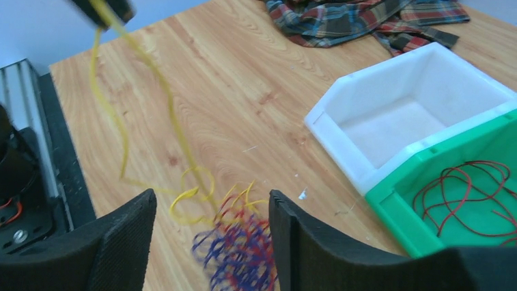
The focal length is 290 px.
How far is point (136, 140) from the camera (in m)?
0.43
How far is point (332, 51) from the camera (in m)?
0.49
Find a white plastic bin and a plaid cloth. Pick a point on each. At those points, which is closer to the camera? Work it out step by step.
White plastic bin: at (413, 100), depth ≈ 40.7 cm
Plaid cloth: at (320, 21), depth ≈ 49.8 cm
Depths: 40.7 < 49.8
Closer: white plastic bin
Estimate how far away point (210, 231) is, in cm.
33.3
